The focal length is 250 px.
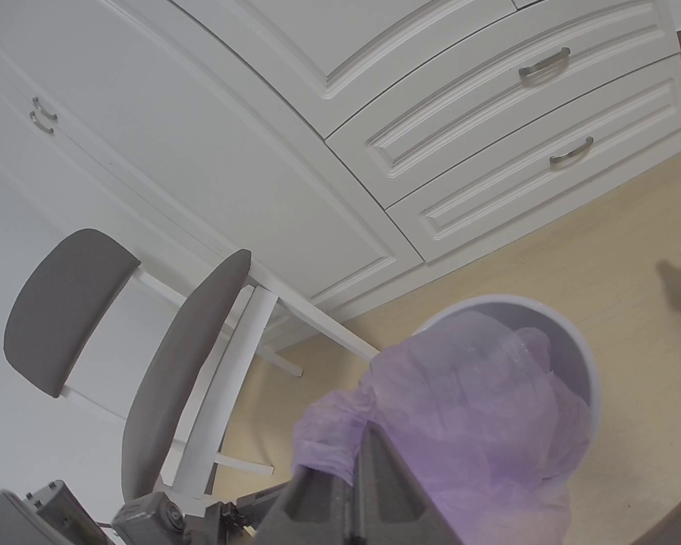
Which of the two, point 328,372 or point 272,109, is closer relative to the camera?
point 272,109

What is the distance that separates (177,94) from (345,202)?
389 mm

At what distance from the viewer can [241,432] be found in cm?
84.7

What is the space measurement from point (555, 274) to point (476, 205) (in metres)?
0.221

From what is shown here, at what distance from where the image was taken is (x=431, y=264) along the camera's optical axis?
2.030 feet

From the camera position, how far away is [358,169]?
18.21 inches

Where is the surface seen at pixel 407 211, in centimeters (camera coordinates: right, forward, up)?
(13.9, 51.6, 12.7)

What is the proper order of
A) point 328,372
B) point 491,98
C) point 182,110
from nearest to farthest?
point 491,98 < point 182,110 < point 328,372

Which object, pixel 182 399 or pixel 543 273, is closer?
pixel 182 399

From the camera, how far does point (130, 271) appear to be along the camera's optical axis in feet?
1.745

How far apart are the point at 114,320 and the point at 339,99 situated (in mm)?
1023

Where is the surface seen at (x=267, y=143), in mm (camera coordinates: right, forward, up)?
(-134, 437, 238)

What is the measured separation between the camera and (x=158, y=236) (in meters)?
0.601

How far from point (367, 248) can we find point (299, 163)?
244mm

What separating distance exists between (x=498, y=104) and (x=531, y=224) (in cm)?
29.6

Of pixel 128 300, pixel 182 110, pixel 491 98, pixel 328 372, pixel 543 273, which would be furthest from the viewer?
pixel 128 300

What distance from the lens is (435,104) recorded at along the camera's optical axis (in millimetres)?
368

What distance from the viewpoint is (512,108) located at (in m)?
0.346

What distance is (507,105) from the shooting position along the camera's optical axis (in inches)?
13.58

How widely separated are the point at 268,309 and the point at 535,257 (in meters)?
0.568

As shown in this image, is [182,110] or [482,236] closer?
[182,110]

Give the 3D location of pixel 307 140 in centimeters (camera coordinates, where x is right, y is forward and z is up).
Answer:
(-5.9, 43.2, 23.8)

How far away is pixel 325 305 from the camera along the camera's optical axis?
0.751 metres
